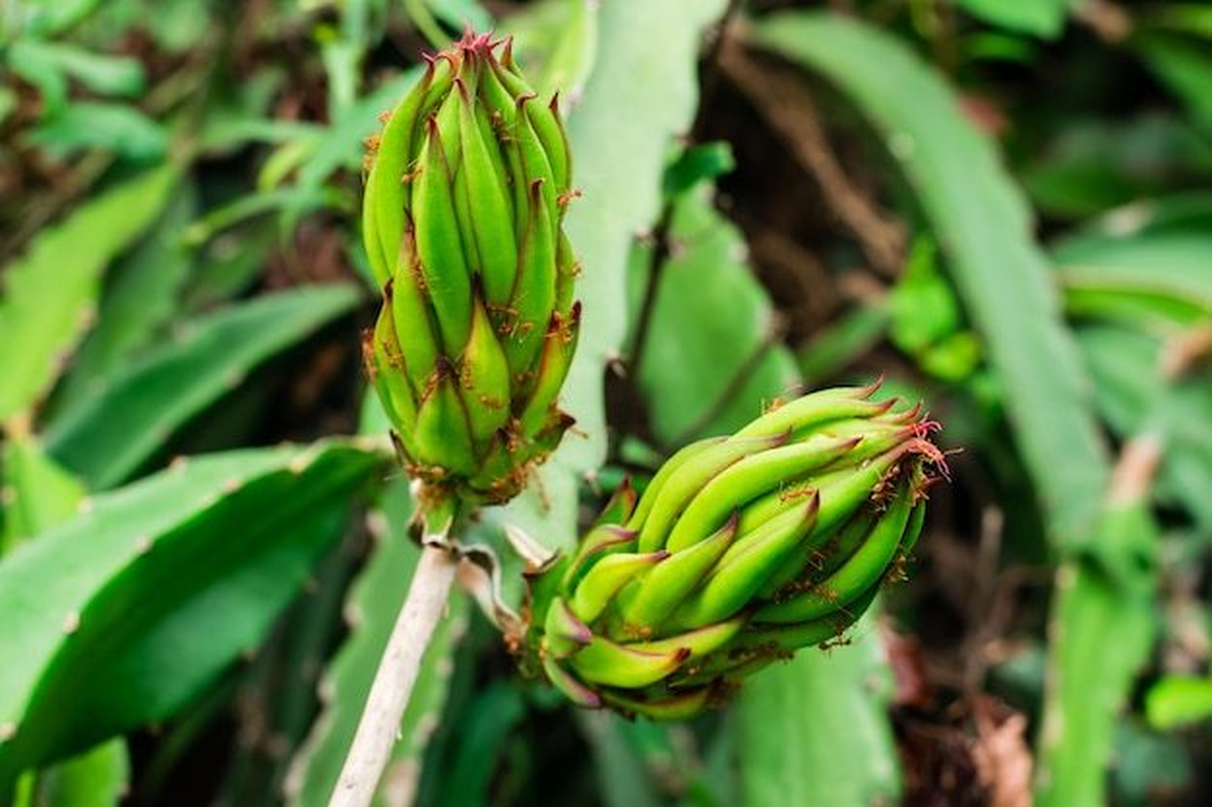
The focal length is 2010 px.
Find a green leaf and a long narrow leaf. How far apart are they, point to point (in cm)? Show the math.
Green leaf: pixel (972, 252), depth ≈ 54.3 cm
Long narrow leaf: pixel (186, 380), depth ≈ 49.3 cm
Gap in the image plane ≈ 20.5 cm
Depth gap = 54.3 − 49.3 = 5.0 cm
Straight-line distance = √(gap in the image plane² + depth gap²) = √(20.5² + 5.0²) = 21.1 cm
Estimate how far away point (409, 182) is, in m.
0.322
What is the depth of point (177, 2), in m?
0.655
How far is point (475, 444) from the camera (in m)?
0.335
